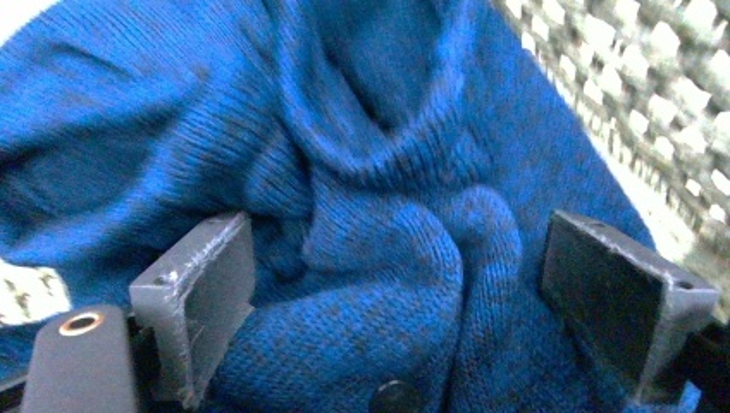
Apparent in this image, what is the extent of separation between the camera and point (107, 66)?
0.083 meters

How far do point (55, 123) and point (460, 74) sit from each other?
0.311 ft

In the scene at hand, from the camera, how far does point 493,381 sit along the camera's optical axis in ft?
0.323

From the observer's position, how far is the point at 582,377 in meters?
0.084

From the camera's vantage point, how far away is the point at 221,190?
0.086m

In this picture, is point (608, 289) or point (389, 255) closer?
point (608, 289)

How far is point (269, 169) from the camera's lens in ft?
0.331

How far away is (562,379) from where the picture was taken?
84 millimetres

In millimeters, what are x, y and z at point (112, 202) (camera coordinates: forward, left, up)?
(86, 58, 1)

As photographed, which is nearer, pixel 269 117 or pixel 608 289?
pixel 608 289

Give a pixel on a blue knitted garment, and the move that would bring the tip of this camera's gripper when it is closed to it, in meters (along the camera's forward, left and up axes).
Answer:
(371,198), offset (-0.013, 0.008, 0.010)

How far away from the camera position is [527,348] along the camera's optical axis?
0.089 meters

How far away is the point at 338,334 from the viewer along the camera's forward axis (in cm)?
7.7

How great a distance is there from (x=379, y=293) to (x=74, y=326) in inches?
2.14

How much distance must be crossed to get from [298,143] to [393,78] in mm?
33

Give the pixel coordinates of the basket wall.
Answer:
(655,95)

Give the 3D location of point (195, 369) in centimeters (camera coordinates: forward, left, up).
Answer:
(6.8, 3.1, -3.0)

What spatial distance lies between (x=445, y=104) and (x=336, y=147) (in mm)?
30
